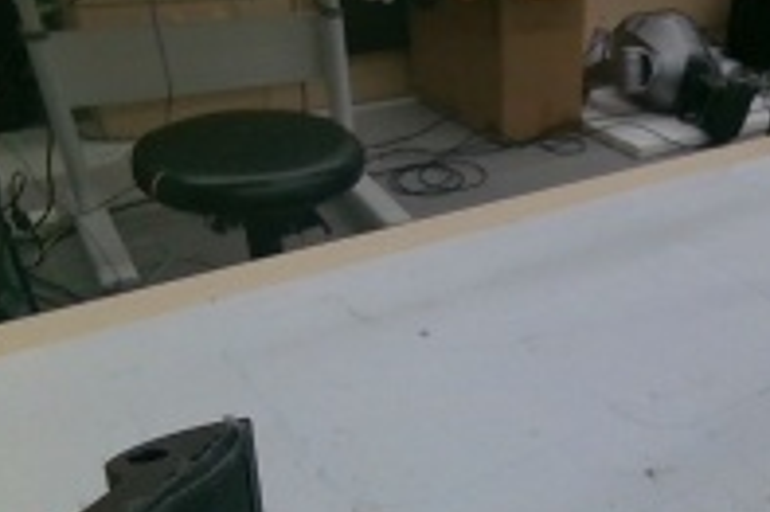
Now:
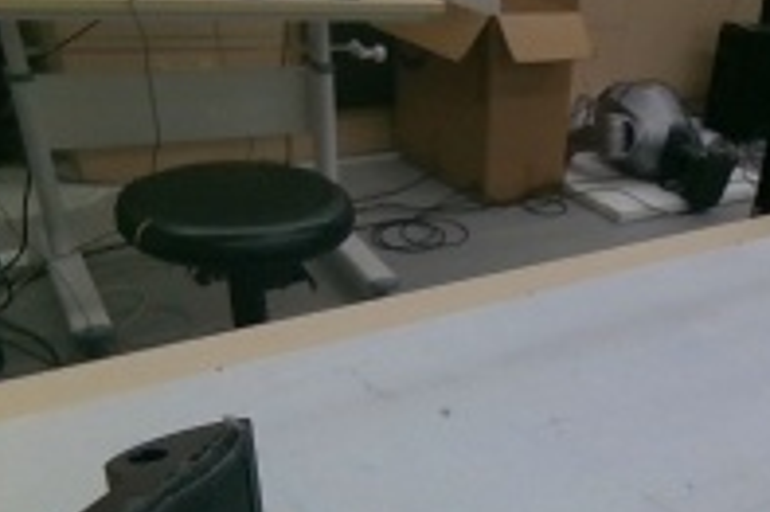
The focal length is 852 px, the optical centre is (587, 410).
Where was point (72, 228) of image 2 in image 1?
[96, 185]
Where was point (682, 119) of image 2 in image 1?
[700, 48]
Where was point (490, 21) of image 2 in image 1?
out of view
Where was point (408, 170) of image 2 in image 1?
[426, 113]
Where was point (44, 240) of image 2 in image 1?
[71, 198]
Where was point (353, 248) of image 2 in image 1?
[370, 193]
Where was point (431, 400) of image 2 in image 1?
[412, 323]
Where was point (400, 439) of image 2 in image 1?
[380, 359]
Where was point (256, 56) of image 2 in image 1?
[266, 3]
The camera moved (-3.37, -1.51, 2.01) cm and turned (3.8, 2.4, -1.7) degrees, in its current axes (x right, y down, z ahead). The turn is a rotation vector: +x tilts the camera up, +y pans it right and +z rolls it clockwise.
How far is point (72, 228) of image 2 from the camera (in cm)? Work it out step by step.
In image 1: (96, 185)
Lens distortion: small
With the camera's turn undone = (96, 185) rotated by (-3.8, -2.4, 1.7) degrees = (62, 225)
Disparity in x = 62 - 72 = -10 px
Pixels from centre = 62 - 587 = -525 px
Depth = (focal length × move right - pixels from centre × move ahead) / disparity = (852 × (-3.37) - (-525) × 2.01) / (-10) = (-2871.24 - (-1055.25)) / (-10) = -1815.99 / (-10) = 181.6 cm
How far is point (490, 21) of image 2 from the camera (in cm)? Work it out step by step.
In image 1: out of view, so can't triangulate
Depth by eye ≈ 222.3 cm
